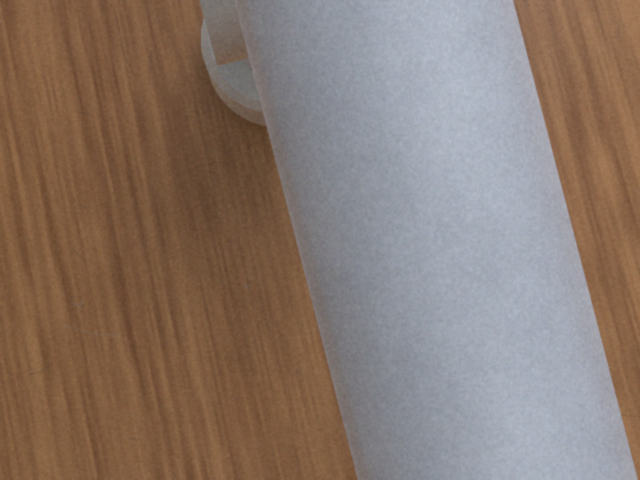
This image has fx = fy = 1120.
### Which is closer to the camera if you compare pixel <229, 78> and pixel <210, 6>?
Pixel <210, 6>.

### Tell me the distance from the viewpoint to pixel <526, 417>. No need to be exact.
~168 mm.

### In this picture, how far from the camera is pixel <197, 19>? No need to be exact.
~589 mm.

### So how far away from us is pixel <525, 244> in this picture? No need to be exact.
~171 mm.

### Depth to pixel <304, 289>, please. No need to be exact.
~567 mm.

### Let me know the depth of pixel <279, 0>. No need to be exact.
~175 mm.

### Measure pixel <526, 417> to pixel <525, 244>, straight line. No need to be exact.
~26 mm.

